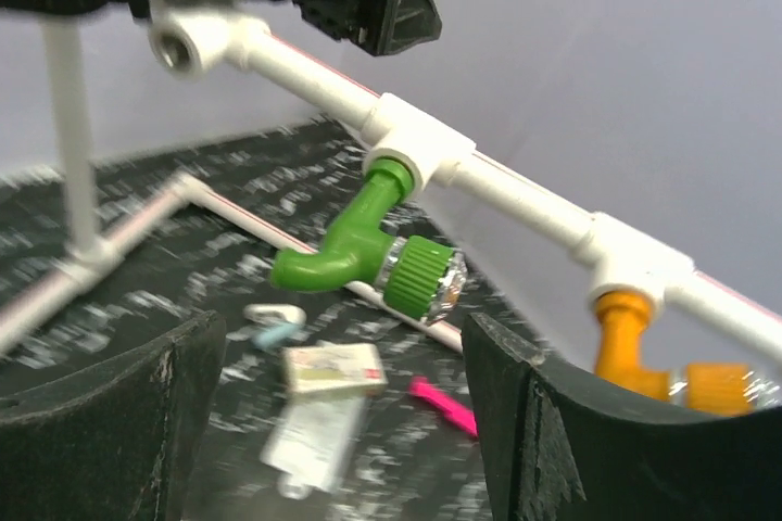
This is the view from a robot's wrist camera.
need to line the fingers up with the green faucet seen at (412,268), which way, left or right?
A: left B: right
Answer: B
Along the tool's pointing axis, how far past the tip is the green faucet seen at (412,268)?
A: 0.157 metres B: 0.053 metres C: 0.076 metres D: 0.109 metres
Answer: B
